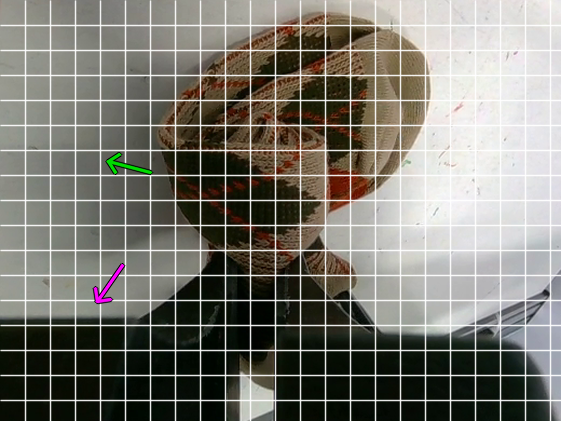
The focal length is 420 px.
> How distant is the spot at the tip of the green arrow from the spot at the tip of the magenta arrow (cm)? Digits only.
6.2
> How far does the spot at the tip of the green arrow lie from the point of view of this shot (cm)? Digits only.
12.8
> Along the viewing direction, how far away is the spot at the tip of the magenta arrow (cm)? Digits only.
16.1
